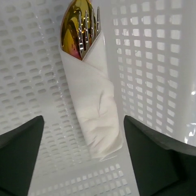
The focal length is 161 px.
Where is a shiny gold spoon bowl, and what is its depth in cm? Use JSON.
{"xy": [69, 36], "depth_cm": 16.0}
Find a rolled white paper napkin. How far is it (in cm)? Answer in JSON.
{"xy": [96, 114], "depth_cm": 21.3}
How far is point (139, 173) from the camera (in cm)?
10.8
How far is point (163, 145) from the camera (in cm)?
8.0
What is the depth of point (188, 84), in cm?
25.3
